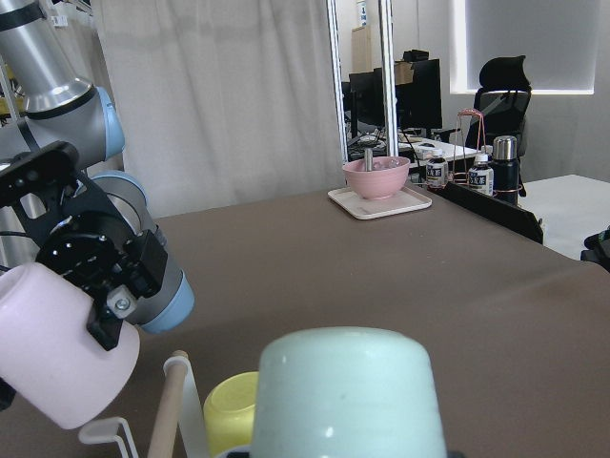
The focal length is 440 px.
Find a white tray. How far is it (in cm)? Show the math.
Location: (405, 200)
Edge pixels: (336, 203), (431, 203)
Apparent size = 431 - 336 = 95 px
True size ~ 26.2 cm
Distance = focal length * true size / apparent size = 440 * 26.2 / 95 = 121.3 cm
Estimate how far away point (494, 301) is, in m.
0.688
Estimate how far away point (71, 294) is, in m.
0.276
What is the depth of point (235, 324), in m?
0.719
